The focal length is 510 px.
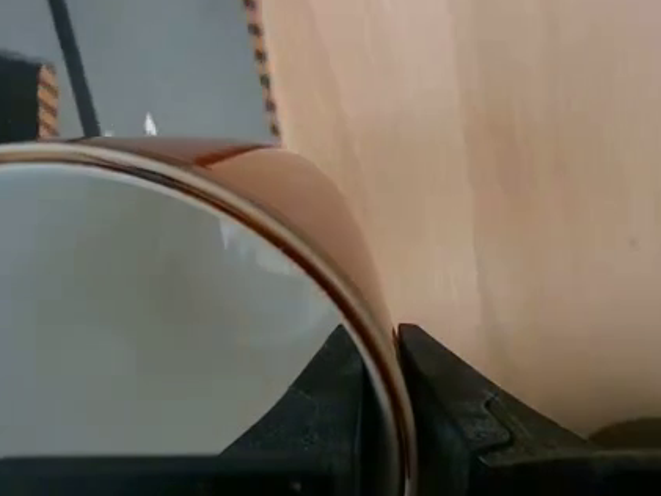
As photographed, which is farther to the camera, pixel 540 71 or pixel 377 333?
pixel 540 71

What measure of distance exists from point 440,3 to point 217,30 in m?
1.231

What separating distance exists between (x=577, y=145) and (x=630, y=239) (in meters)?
0.044

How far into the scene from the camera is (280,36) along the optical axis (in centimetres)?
23.8

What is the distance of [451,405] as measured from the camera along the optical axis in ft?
0.224

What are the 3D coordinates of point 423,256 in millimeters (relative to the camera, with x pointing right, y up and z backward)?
(44, -4, -239)

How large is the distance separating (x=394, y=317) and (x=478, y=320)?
1.60 inches

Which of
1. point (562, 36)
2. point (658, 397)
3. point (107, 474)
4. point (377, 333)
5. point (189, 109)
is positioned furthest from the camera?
point (189, 109)

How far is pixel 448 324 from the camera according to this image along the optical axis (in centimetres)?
24.3

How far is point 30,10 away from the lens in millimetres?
1537

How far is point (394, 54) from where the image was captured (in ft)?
0.722

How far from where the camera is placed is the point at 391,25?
0.217m

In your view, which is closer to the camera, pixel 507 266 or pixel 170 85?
pixel 507 266

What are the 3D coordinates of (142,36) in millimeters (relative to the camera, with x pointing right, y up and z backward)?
(-512, 574, -1402)

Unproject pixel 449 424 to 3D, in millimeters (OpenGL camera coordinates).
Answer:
(16, -23, -66)

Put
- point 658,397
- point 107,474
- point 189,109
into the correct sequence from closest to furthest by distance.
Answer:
point 107,474 < point 658,397 < point 189,109

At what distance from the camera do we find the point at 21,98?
1653 millimetres

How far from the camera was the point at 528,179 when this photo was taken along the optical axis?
8.37 inches

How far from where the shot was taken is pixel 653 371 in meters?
0.213

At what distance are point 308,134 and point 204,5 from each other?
48.44 inches

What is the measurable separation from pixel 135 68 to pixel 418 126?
141.8 centimetres

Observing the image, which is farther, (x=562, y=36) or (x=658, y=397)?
(x=658, y=397)

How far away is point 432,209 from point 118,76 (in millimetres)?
1480
